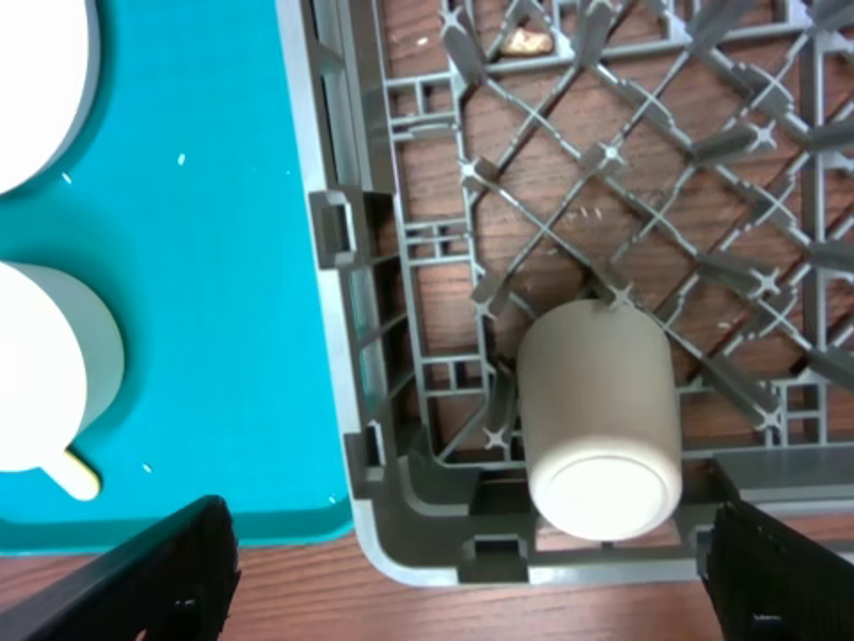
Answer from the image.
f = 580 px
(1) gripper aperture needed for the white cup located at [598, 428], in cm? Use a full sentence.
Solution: The real width of the white cup located at [598, 428] is roughly 6 centimetres.
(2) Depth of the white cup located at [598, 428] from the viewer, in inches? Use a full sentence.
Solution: The camera is separated from the white cup located at [598, 428] by 8 inches.
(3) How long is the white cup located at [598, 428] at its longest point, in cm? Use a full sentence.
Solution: Lengthwise, the white cup located at [598, 428] comes in at around 10 centimetres.
